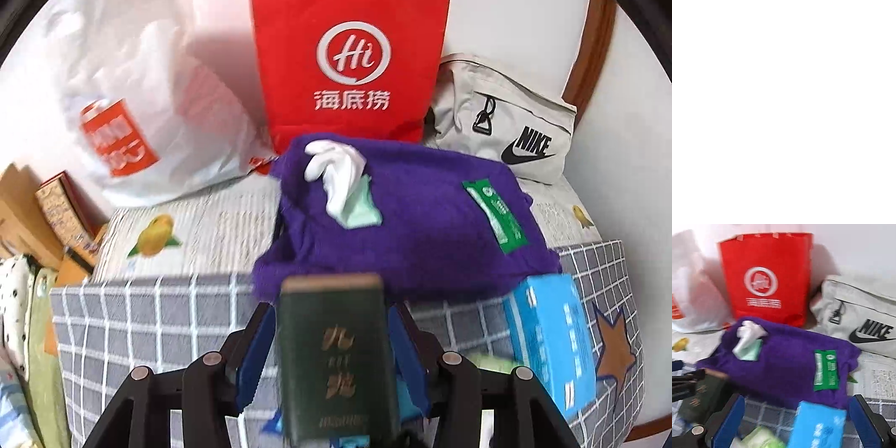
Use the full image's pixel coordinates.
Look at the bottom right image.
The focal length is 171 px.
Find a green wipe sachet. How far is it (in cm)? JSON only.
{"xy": [826, 370], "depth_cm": 40.5}
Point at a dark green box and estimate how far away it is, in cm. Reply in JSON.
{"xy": [702, 398], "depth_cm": 28.6}
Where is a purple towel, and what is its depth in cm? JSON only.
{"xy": [788, 362], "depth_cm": 42.8}
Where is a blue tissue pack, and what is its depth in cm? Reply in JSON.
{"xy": [813, 445], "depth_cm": 24.2}
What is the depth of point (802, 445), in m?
0.244
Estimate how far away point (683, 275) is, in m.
0.335
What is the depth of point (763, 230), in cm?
40.8
